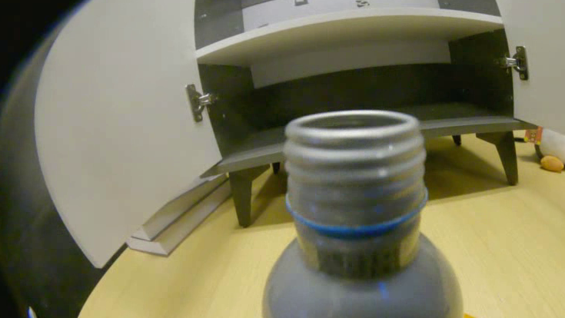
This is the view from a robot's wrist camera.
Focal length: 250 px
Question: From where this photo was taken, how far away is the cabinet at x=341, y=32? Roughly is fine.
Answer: 13 in

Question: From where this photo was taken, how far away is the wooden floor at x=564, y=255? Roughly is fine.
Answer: 4 in

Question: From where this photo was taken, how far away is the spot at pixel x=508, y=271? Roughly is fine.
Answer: 5 in

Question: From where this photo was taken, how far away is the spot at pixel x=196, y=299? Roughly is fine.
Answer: 10 in

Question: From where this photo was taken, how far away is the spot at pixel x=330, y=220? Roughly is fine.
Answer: 2 in

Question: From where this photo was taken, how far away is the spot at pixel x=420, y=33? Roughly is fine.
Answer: 13 in

